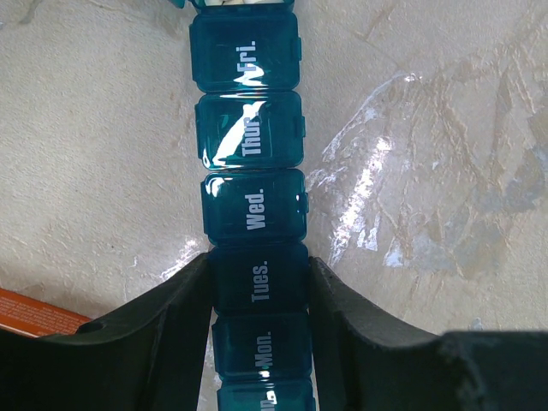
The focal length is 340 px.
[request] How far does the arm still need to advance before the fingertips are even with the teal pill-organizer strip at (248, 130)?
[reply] Approx. 2.5 cm
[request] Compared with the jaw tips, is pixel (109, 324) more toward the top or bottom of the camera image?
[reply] Bottom
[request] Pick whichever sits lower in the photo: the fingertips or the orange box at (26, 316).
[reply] The orange box at (26, 316)
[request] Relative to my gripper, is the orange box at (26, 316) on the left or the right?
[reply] Left
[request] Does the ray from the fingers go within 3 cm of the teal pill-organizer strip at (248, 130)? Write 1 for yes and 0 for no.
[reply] 0
